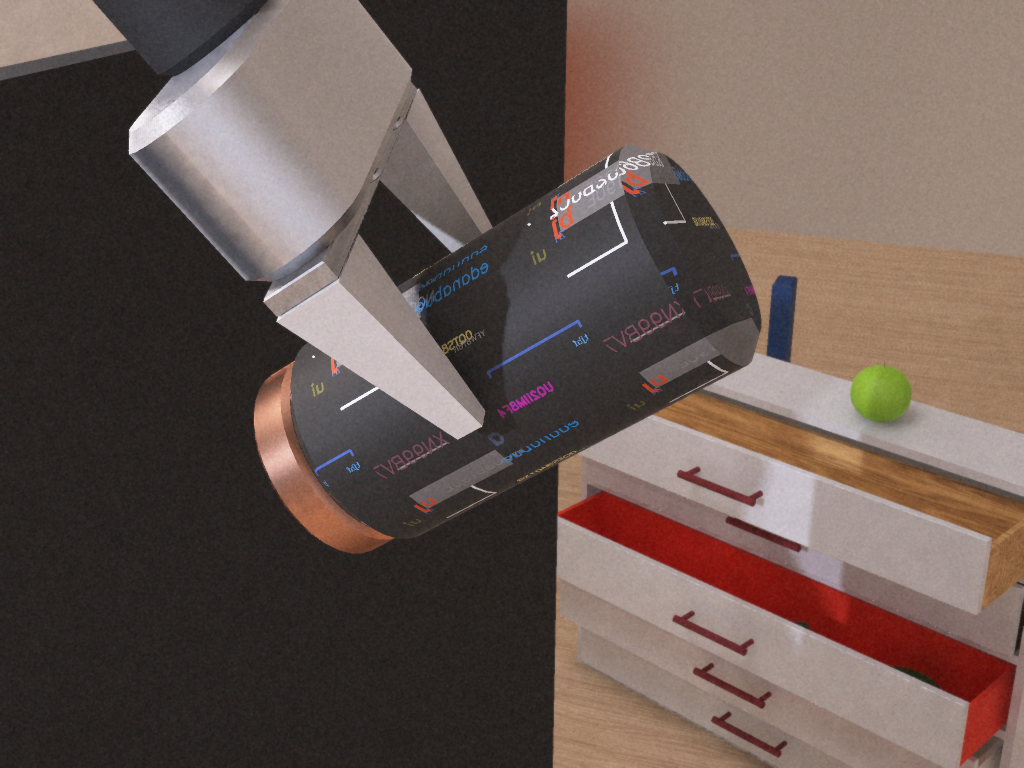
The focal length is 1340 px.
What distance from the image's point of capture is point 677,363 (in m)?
0.36

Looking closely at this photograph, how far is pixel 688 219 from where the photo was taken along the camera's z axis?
36.9cm

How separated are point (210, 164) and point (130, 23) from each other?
0.05 m

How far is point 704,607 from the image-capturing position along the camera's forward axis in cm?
195.3

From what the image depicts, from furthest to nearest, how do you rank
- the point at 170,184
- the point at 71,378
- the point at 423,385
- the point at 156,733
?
the point at 156,733 → the point at 71,378 → the point at 423,385 → the point at 170,184

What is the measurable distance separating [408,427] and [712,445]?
150.2cm

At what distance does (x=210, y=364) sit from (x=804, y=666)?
1394 millimetres

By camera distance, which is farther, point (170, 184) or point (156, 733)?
point (156, 733)

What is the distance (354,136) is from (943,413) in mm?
1688

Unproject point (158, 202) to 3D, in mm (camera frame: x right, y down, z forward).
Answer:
(-151, -77, 571)

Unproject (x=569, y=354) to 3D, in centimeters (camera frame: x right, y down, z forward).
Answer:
(1.5, -0.8, 35.8)

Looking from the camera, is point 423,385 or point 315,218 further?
point 423,385

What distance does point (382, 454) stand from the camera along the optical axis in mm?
384

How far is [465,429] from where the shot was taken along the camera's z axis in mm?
363

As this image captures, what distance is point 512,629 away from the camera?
3.691 feet

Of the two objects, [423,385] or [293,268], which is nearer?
[293,268]

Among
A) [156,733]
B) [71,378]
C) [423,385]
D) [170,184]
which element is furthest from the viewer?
[156,733]

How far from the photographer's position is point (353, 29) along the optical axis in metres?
0.38

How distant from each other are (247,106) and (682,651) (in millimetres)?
1877

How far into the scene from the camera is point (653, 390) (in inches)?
14.39

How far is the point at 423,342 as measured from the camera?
1.150ft

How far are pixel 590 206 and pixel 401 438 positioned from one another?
0.09 m

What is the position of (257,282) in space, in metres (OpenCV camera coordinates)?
(-0.125, -0.050, 0.657)
